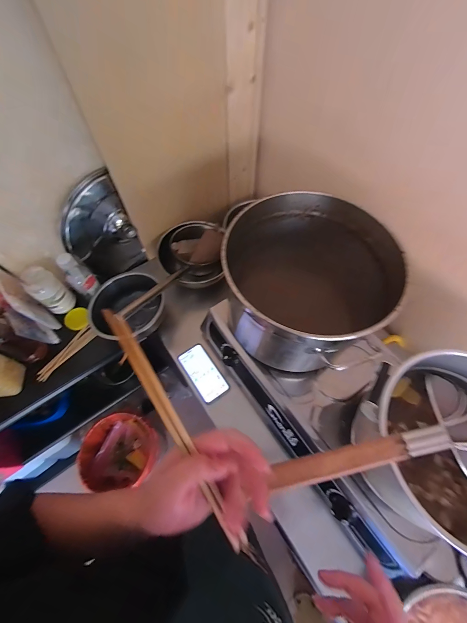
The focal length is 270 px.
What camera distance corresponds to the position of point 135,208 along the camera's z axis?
0.800 metres

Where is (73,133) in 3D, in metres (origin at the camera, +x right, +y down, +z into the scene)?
(-0.472, -0.525, 0.805)

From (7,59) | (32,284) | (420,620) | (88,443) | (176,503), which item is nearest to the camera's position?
(176,503)

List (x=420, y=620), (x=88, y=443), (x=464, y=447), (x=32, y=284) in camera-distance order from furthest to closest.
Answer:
(x=88, y=443) → (x=32, y=284) → (x=420, y=620) → (x=464, y=447)

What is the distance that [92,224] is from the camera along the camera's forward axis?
2.585ft

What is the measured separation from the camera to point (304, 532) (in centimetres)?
62.8

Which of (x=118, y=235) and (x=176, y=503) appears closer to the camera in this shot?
(x=176, y=503)

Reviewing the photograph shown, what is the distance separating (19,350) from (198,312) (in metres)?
0.521

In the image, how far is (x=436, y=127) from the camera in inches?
22.78

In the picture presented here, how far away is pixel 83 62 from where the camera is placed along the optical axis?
1.678 feet

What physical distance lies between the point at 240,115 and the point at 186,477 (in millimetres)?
890

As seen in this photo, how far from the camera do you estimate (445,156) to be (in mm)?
593

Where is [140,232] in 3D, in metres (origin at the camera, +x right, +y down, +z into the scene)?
(-0.293, -0.249, 0.866)

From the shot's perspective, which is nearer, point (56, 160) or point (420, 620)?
point (420, 620)

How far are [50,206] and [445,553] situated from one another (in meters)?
1.389

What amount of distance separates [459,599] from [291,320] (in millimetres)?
649

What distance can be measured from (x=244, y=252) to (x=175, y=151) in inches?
13.81

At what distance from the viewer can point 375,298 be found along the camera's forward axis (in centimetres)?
66.2

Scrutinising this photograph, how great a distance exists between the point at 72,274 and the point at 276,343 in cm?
61.9

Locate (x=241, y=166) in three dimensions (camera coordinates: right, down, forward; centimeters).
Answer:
(2.8, -49.0, 92.4)

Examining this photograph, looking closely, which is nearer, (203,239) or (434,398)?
(434,398)

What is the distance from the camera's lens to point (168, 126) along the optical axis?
2.309 feet

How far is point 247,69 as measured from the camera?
696mm
